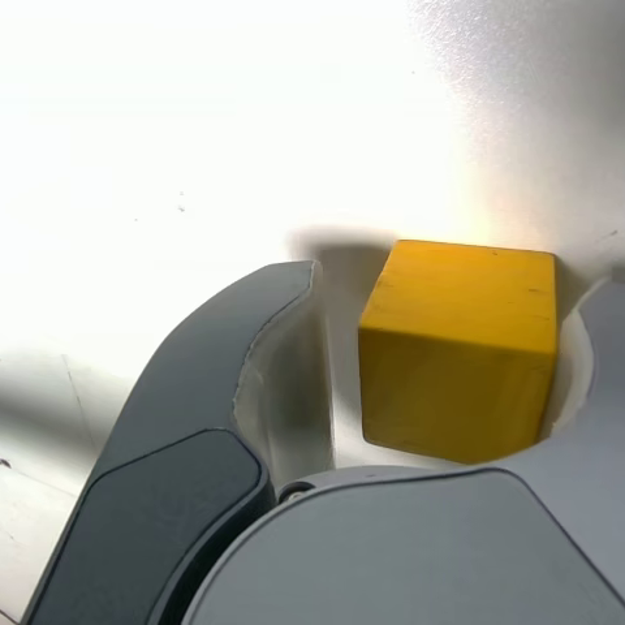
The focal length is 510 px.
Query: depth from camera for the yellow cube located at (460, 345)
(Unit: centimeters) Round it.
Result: 10
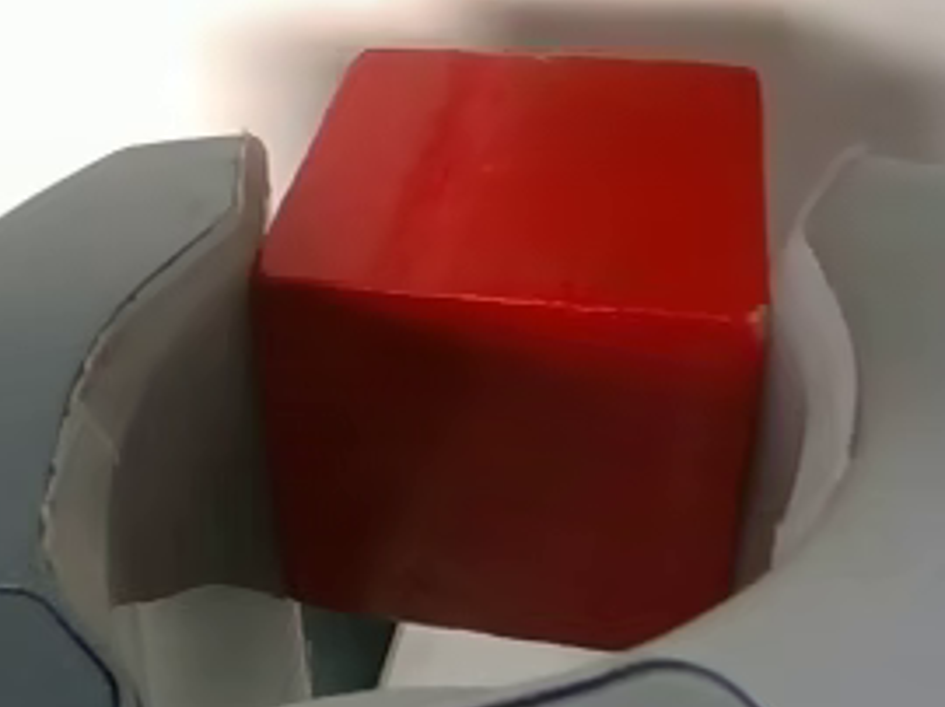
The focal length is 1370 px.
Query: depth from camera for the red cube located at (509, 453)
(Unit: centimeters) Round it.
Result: 11
